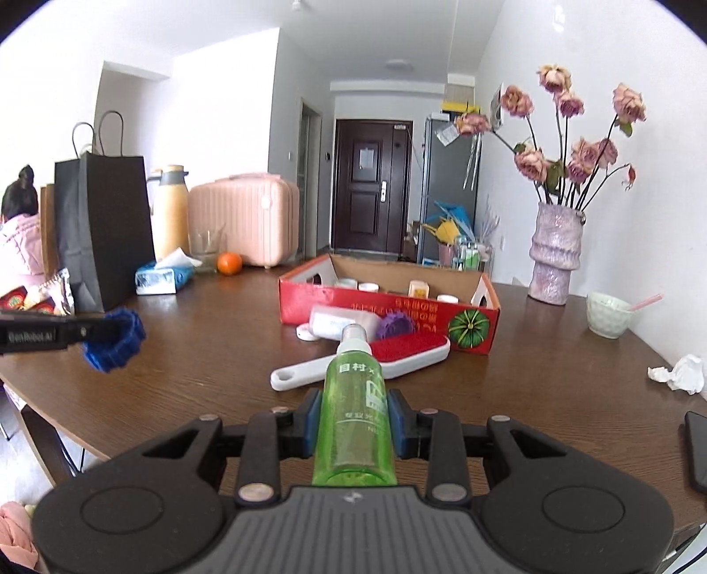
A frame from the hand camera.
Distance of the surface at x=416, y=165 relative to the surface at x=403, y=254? ~1.36 m
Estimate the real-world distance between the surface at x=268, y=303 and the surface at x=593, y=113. ~1.10 m
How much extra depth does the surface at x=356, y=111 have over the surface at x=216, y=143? ~1.54 m
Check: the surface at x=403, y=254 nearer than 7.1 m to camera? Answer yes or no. yes
